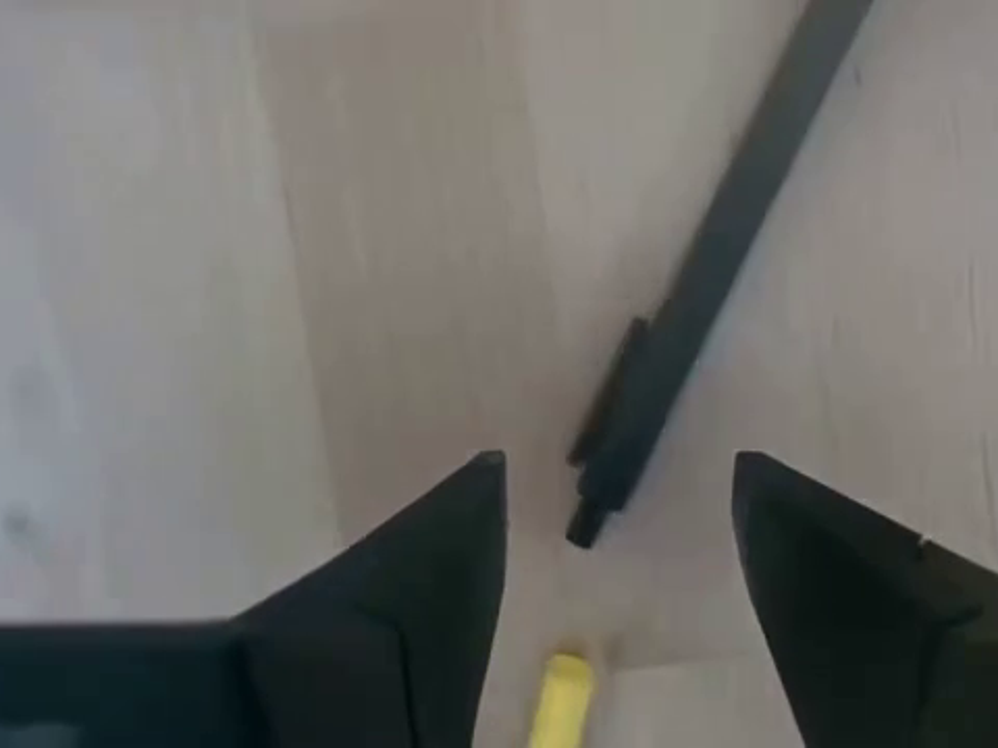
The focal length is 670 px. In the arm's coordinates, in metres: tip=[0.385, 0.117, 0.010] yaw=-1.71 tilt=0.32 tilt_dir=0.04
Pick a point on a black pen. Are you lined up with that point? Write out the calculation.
Black pen: at (710, 271)
Spot straight below the gripper: (624, 464)
Error right in the image ≈ 0.015 m
Error up in the image ≈ 0.036 m
Image right, in the arm's axes = (cos(yaw), sin(yaw)) = (cos(-1.71), sin(-1.71)) = (-0.139, -0.990)
Image up, in the arm's axes = (-sin(yaw), cos(yaw)) = (0.990, -0.139)
Move = error right × image right + error up × image up = 0.015 × (-0.139, -0.990) + 0.036 × (0.990, -0.139) = (0.034, -0.020) m
Goal = tip + move = (0.385, 0.117) + (0.034, -0.020) = (0.419, 0.097) m
Distance to move = √(0.034² + (-0.020)²) = 0.039 m
Lined up (within 0.02 m)? 0.039 ≥ 0.02, so no
